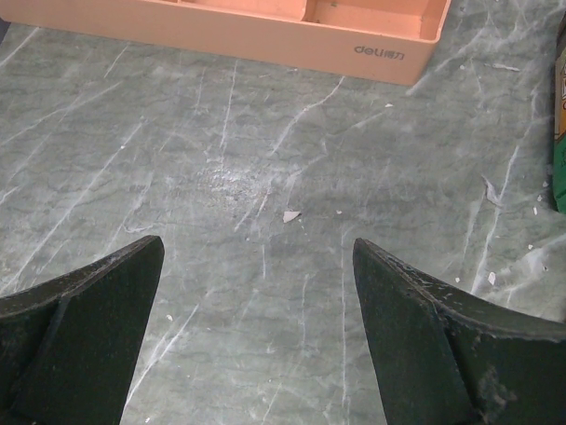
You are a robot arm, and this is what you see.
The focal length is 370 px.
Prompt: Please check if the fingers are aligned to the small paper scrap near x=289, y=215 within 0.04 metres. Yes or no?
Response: No

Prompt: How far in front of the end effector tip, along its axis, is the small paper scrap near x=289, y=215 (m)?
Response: 0.060 metres

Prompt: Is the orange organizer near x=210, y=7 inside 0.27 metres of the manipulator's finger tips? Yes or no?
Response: Yes

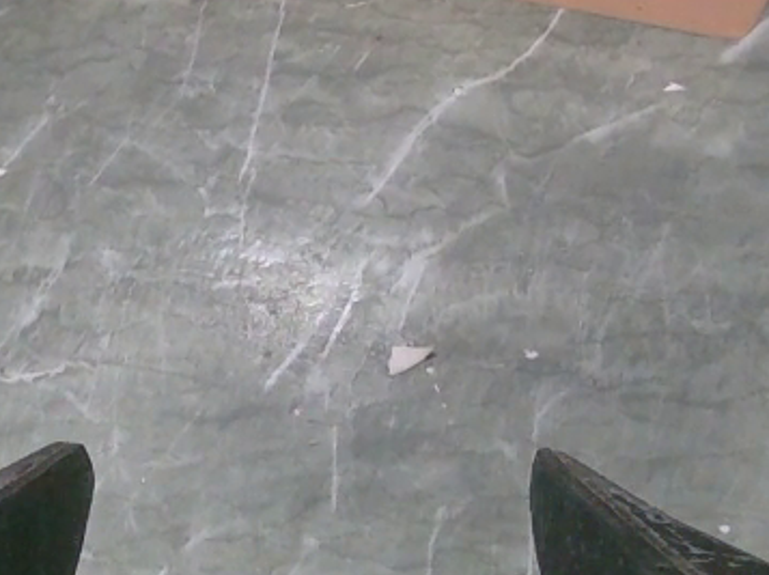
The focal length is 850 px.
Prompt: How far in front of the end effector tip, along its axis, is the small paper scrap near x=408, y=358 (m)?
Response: 0.055 metres

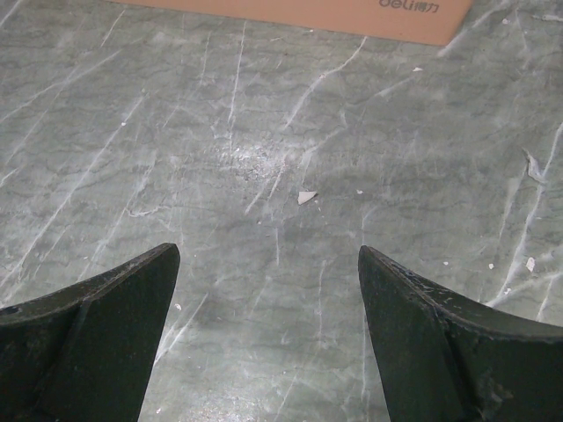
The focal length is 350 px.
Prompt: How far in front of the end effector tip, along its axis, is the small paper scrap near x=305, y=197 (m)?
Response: 0.052 metres

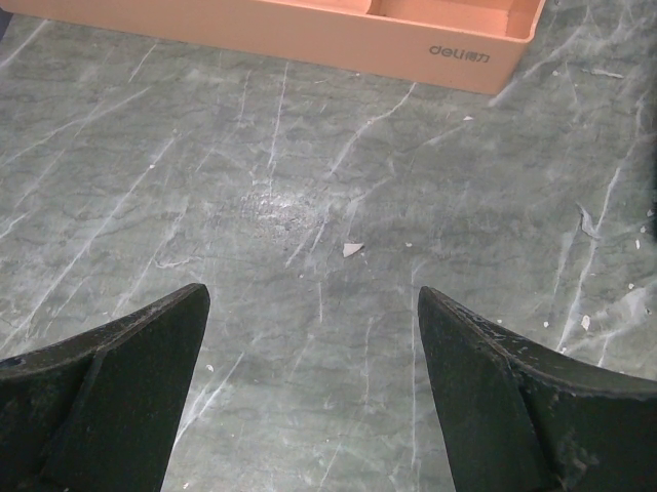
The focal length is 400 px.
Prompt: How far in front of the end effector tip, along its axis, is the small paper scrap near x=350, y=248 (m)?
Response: 0.056 metres

